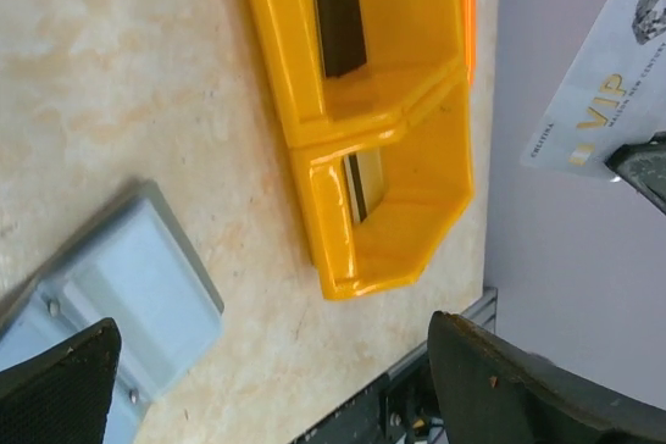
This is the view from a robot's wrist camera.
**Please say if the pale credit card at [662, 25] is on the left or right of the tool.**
Right.

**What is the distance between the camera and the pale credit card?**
0.208 m.

